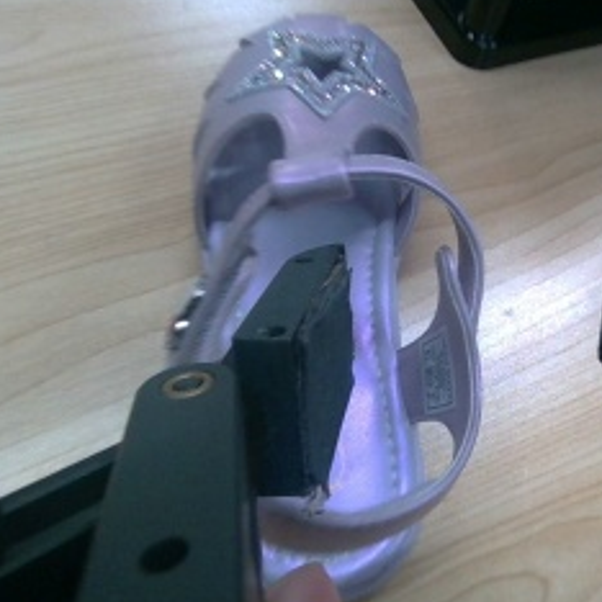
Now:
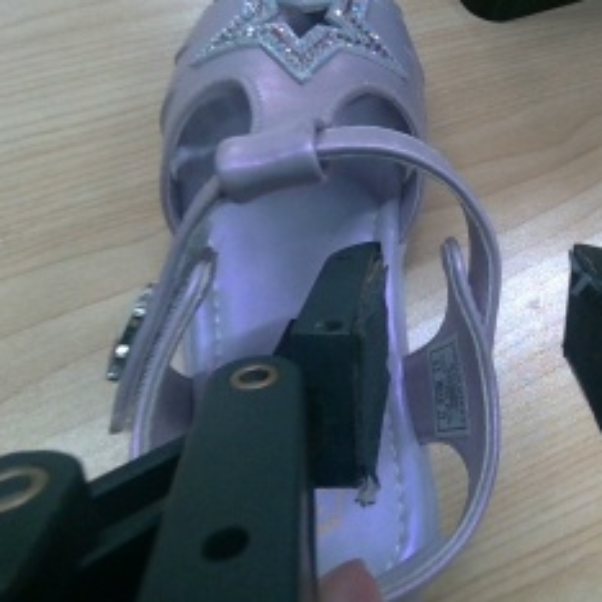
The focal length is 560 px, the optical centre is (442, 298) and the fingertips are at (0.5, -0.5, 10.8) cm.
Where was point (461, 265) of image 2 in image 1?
[453, 266]
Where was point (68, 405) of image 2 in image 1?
[103, 385]
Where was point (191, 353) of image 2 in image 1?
[216, 341]
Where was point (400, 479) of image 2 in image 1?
[393, 451]
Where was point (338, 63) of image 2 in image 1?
[353, 103]
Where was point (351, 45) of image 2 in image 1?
[362, 88]
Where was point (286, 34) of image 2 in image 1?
[309, 78]
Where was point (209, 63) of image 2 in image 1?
[244, 98]
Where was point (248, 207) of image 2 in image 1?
[287, 215]
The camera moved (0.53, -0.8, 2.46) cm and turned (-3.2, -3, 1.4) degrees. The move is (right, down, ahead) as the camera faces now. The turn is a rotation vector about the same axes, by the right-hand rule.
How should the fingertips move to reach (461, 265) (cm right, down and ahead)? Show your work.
Same point in image 1: (453, 266)
Lens distortion: small
With the camera's turn undone = (453, 266) rotated by (3.2, 3, -1.4) degrees = (481, 234)
Disparity in y = 234 − 265 = -31 px
Pixels from centre = 234 − 298 = -64 px
Depth = (focal length × move down − pixels from centre × move ahead) ÷ disparity = (560 × (-0.8) − (-64) × 2.46) ÷ (-31) = (-448 − (-157.44)) ÷ (-31) = -290.56 ÷ (-31) = 9.4 cm
Right of the camera = (x − centre x) × depth ÷ focal length = (461 − 442) × 9.4 ÷ 560 = 0.3 cm
Down from the camera = (y − centre y) × depth ÷ focal length = (265 − 298) × 9.4 ÷ 560 = -0.6 cm
From the fingertips = (right, down, depth) − fingertips = (0.3, -0.6, 9.4) − (0.5, -0.5, 10.8) = (-0.2, -0.1, -1.4) cm
If I closed now, would that point be between the fingertips? yes
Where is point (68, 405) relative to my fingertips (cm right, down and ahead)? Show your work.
Same point in image 1: (103, 385)
Lens distortion: small
With the camera's turn undone = (103, 385) rotated by (3.2, 3, -1.4) degrees = (146, 359)
Disparity in x = 146 − 68 = 78 px
Pixels from centre = 146 − 442 = -296 px
Depth = (focal length × move right − pixels from centre × move ahead) ÷ disparity = (560 × 0.53 − (-296) × 2.46) ÷ 78 = (296.8 − (-728.16)) ÷ 78 = 1024.96 ÷ 78 = 13.1 cm
Right of the camera = (x − centre x) × depth ÷ focal length = (68 − 442) × 13.1 ÷ 560 = -8.7 cm
Down from the camera = (y − centre y) × depth ÷ focal length = (405 − 298) × 13.1 ÷ 560 = 2.5 cm
From the fingertips = (right, down, depth) − fingertips = (-8.7, 2.5, 13.1) − (0.5, -0.5, 10.8) = (-9.2, 3.0, 2.3) cm
If I closed now, would that point be between the fingertips? no
